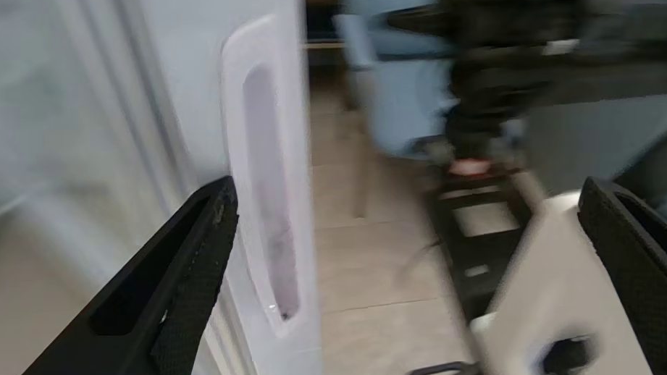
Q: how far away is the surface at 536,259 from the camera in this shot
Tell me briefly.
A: The z-distance from the camera to the surface at 536,259 is 35.3 centimetres.
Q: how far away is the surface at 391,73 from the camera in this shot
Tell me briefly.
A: The z-distance from the camera to the surface at 391,73 is 160.8 centimetres.
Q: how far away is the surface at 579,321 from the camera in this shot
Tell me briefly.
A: The z-distance from the camera to the surface at 579,321 is 31.2 centimetres.
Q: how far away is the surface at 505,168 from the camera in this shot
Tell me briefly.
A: The z-distance from the camera to the surface at 505,168 is 64.6 centimetres.
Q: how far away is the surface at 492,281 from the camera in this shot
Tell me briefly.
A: The z-distance from the camera to the surface at 492,281 is 54.7 centimetres.
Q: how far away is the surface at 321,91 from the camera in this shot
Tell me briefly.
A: The z-distance from the camera to the surface at 321,91 is 216.8 centimetres.
